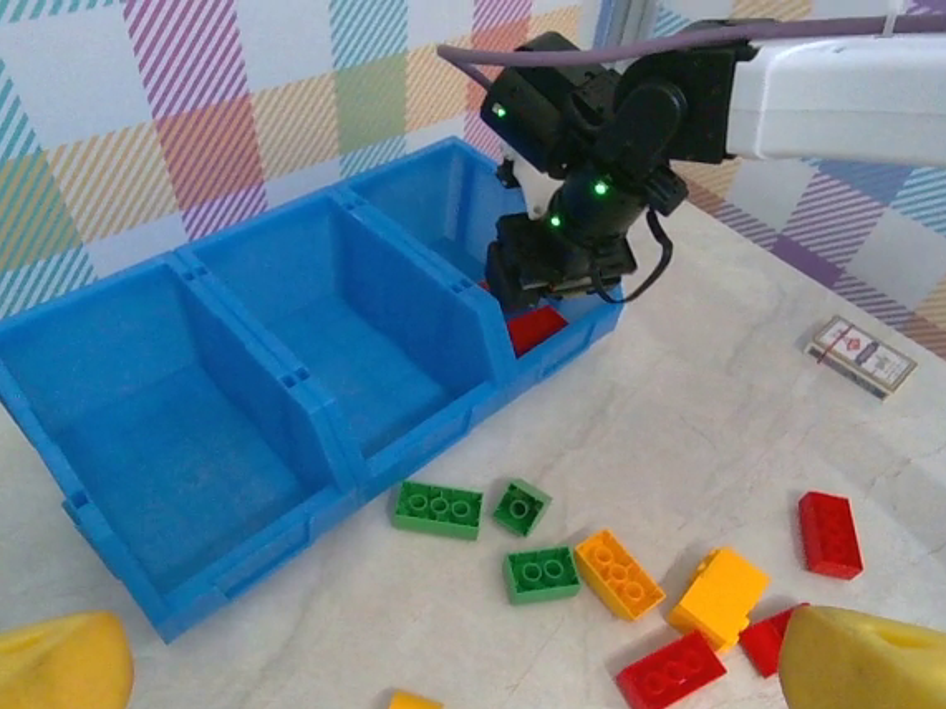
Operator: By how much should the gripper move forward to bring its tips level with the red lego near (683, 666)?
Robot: around 23.3 cm
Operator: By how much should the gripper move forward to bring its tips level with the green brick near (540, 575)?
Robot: around 28.8 cm
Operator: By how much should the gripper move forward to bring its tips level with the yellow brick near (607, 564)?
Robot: around 29.9 cm
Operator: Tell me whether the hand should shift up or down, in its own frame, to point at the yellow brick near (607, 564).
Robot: down
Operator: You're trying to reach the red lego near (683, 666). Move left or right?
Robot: right
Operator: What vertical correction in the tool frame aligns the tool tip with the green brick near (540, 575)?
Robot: down: 23.8 cm
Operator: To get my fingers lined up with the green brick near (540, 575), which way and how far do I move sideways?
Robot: right: 6.5 cm
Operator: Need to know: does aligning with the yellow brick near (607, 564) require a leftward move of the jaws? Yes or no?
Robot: no
